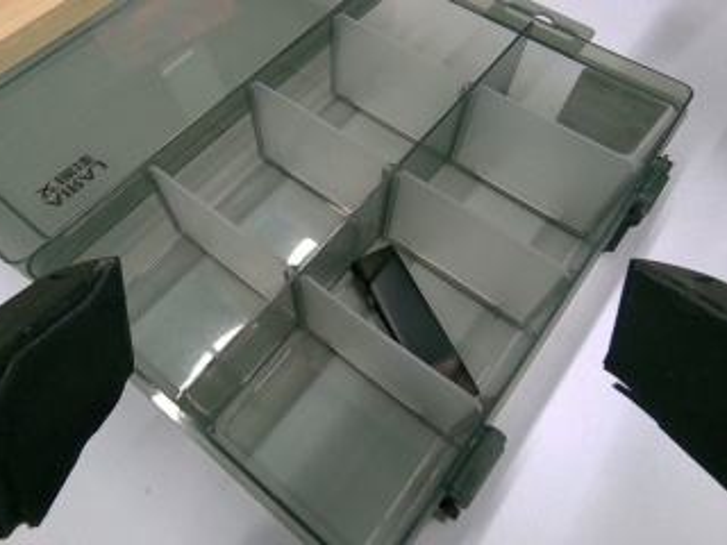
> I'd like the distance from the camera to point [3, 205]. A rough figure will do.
20 cm
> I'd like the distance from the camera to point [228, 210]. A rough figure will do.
20 cm
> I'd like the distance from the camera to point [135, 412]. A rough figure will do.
16 cm
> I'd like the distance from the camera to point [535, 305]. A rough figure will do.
16 cm
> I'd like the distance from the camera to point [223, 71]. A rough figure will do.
24 cm
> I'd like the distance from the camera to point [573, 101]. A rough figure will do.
21 cm
